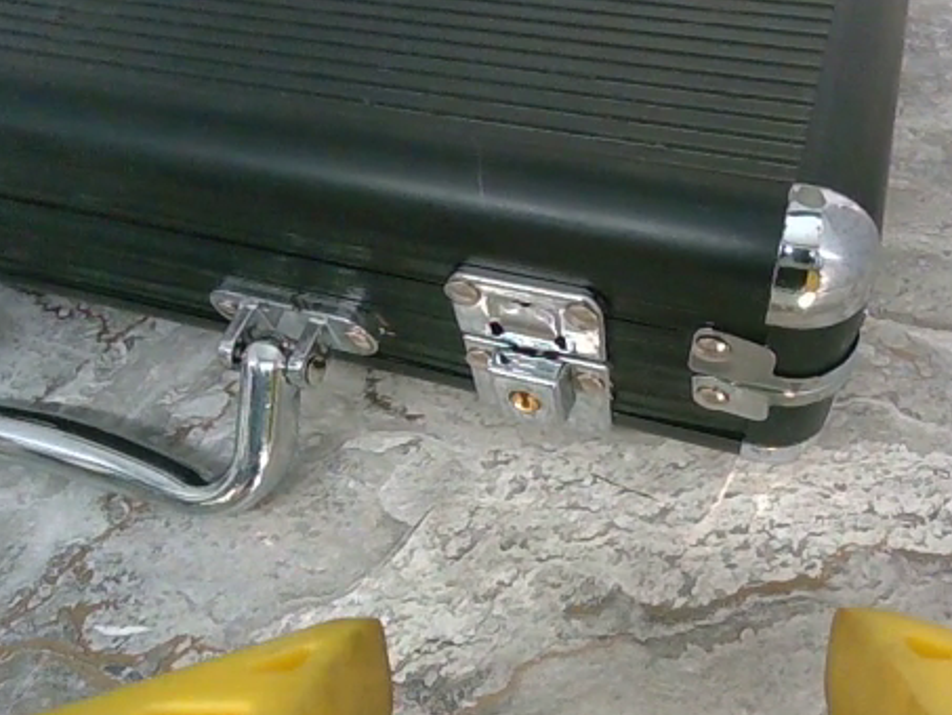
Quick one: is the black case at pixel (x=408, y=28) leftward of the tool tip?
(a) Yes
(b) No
(a) Yes
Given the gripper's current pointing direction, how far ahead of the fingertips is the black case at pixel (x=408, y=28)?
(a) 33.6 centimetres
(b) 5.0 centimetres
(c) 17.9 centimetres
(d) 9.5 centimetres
(d) 9.5 centimetres
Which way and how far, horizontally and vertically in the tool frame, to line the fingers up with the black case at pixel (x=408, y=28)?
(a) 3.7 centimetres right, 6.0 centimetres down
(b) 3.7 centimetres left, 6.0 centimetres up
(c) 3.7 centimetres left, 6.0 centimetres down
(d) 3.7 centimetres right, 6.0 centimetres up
(b) 3.7 centimetres left, 6.0 centimetres up
